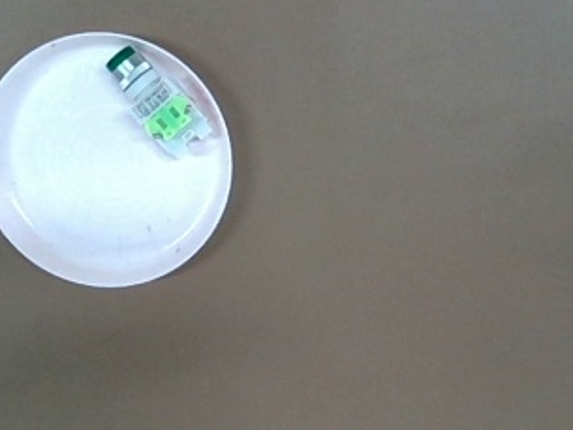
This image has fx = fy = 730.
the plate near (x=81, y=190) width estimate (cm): 18.6
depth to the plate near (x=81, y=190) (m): 0.544
